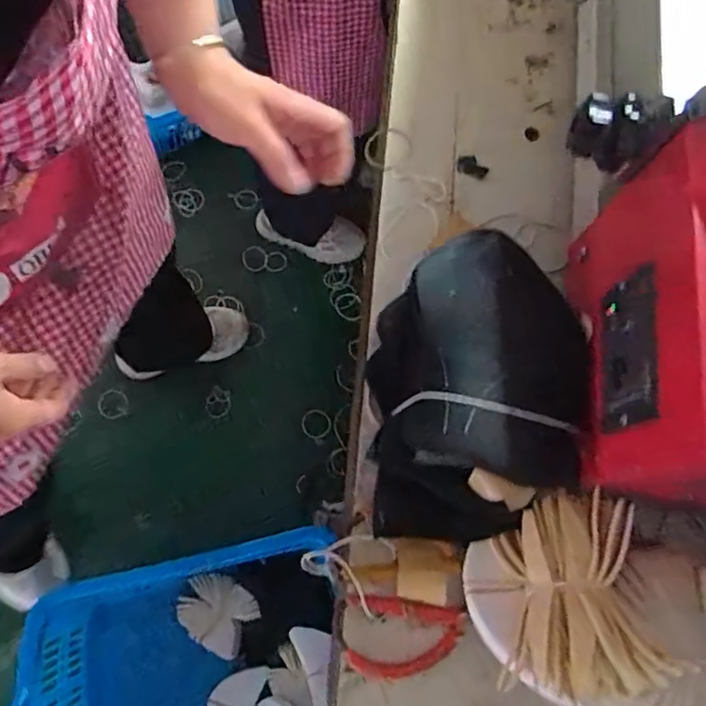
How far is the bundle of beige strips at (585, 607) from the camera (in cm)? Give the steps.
Edges: (591, 490), (591, 699)
Actual size: about 13.6 cm
Apparent size = 699 - 490 = 209 px
Focal length: about 600 px
Distance from the camera = focal length * actual size / apparent size = 600 * 13.6 / 209 = 39.0 cm
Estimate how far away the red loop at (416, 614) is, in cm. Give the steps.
Edges: (345, 645), (456, 645)
Actual size: about 7.9 cm
Apparent size = 456 - 345 = 111 px
Distance from the camera = focal length * actual size / apparent size = 600 * 7.9 / 111 = 42.7 cm
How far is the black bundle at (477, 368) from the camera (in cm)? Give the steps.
Edges: (477, 229), (477, 541)
Actual size: about 22.5 cm
Apparent size = 541 - 229 = 312 px
Distance from the camera = focal length * actual size / apparent size = 600 * 22.5 / 312 = 43.3 cm
